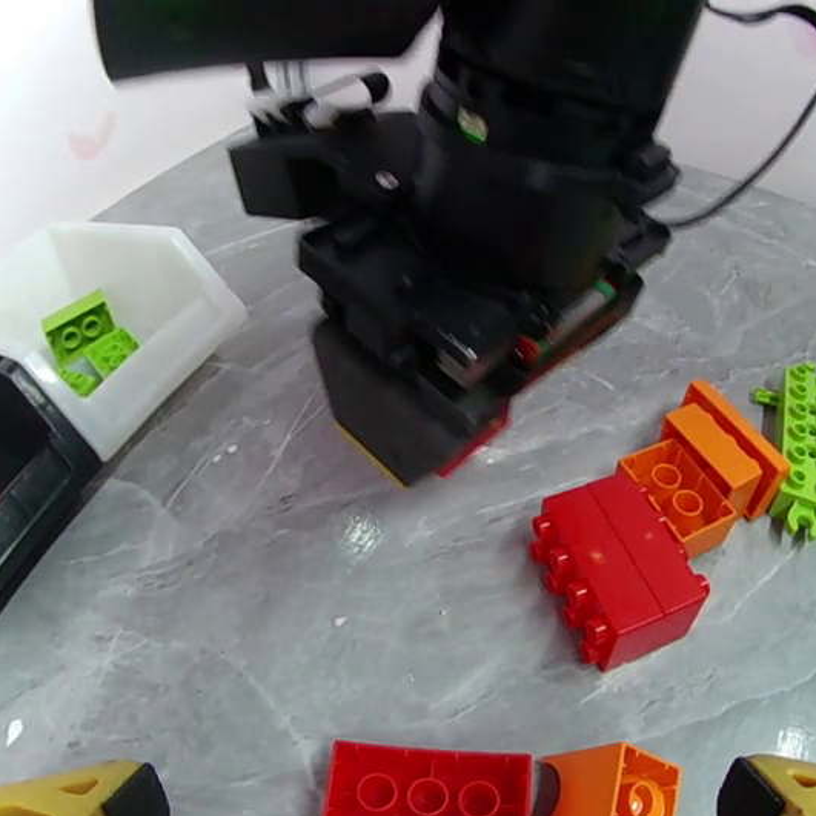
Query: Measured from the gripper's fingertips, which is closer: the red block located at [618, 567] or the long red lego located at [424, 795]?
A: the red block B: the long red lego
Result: B
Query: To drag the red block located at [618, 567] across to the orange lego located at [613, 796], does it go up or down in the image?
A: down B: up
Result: A
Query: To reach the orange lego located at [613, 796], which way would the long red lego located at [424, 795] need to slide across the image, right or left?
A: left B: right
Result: B
